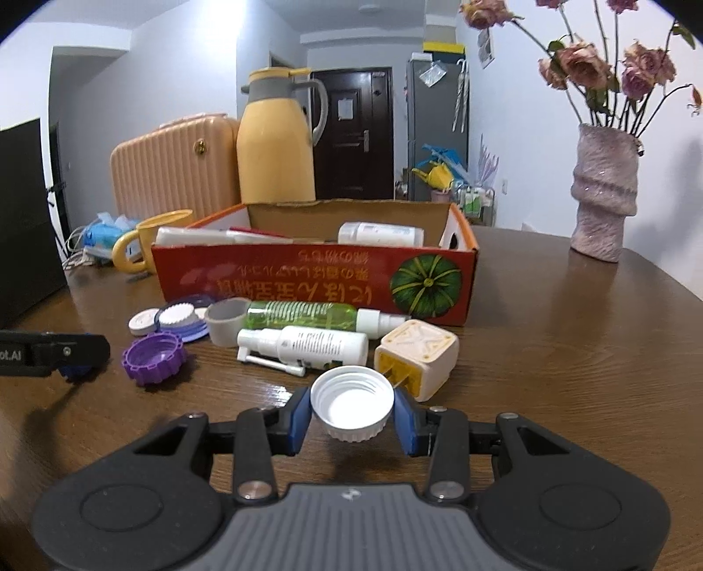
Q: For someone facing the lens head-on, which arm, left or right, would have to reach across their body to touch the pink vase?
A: Right.
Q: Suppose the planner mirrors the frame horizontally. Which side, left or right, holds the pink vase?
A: Left.
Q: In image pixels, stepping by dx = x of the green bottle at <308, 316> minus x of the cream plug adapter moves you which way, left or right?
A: Left.
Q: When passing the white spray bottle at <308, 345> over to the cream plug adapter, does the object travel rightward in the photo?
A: Yes.
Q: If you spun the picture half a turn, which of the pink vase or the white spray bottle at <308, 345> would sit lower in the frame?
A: The pink vase.
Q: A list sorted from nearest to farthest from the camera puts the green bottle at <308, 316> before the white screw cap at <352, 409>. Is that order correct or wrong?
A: Wrong.
